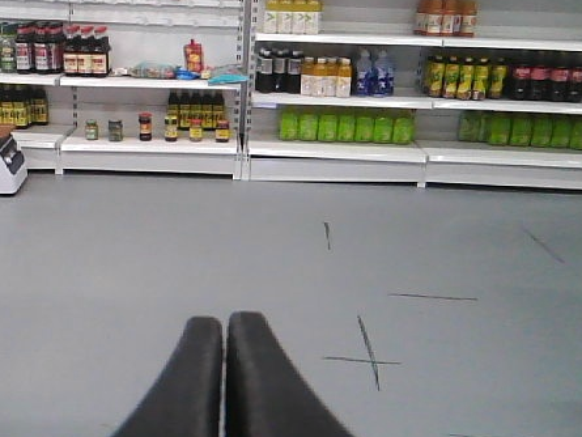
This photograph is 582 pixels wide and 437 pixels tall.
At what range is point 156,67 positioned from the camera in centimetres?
320.1

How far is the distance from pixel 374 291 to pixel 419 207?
2.972 ft

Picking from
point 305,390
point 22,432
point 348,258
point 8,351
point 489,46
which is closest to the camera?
point 305,390

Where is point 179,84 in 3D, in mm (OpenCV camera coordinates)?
(-538, -651, 3085)

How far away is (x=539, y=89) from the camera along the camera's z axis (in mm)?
3363

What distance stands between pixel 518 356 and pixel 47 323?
1.350 meters

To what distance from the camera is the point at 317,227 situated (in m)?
2.719

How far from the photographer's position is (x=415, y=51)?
346.6 cm

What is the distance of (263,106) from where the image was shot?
11.004ft

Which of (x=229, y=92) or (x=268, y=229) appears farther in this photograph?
(x=229, y=92)

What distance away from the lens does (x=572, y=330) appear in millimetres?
2089

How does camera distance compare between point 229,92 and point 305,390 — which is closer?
point 305,390

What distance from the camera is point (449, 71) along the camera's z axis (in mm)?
3270

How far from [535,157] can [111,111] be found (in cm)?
221.3

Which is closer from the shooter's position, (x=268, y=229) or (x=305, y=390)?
(x=305, y=390)

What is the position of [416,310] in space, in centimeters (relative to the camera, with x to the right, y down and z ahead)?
(39.3, 29.2, 212.0)

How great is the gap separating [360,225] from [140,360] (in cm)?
129.5

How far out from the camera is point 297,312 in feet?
6.720

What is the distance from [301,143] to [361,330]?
1590 millimetres

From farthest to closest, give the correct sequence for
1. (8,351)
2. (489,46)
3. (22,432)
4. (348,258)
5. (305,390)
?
(489,46), (348,258), (8,351), (22,432), (305,390)

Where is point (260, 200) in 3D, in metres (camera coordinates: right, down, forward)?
(-0.138, -0.080, 2.965)

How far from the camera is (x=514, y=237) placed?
2.775 meters

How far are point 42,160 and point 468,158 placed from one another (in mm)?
2113
